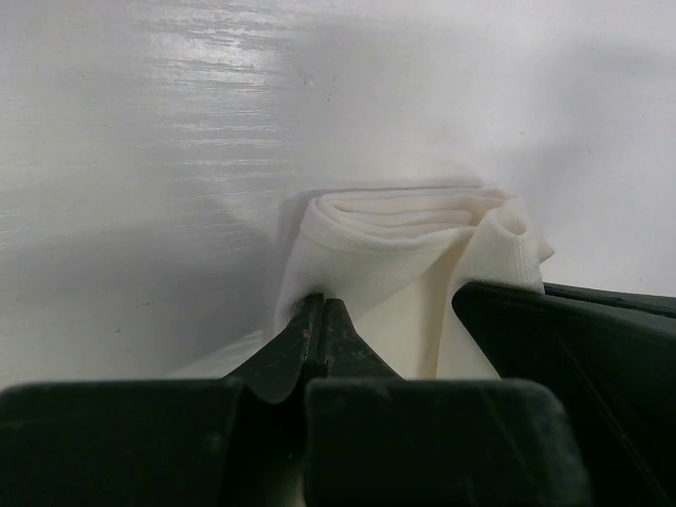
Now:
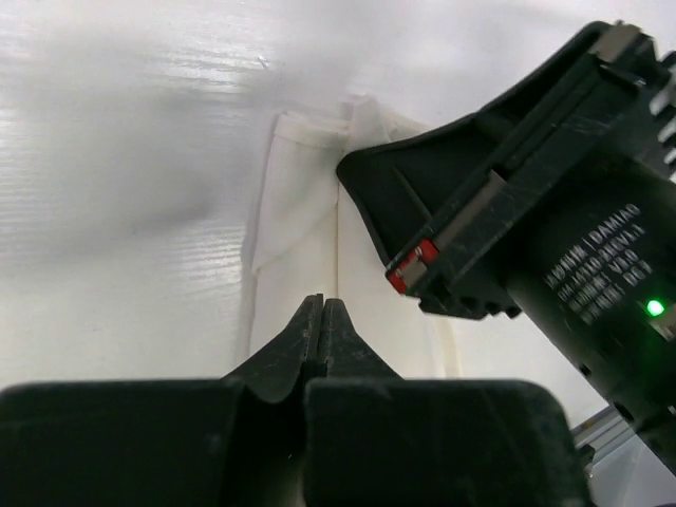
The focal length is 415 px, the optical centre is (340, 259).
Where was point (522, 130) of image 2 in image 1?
moved
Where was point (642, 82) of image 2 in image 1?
moved
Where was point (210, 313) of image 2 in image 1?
hidden
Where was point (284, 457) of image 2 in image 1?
on the gripper
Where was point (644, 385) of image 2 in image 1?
moved
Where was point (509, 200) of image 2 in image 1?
moved
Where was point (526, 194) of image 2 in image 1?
moved
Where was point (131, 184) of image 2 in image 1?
[109, 267]
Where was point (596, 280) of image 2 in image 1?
out of view
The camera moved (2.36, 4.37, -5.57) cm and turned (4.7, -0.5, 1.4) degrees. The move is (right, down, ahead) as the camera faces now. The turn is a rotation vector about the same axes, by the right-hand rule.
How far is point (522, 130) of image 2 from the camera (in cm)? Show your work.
Match in image 1: it moved, so can't triangulate
Depth by eye ≈ 12.2 cm
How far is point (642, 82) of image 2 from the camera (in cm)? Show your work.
Match in image 1: it moved, so can't triangulate
Depth by eye ≈ 9.9 cm
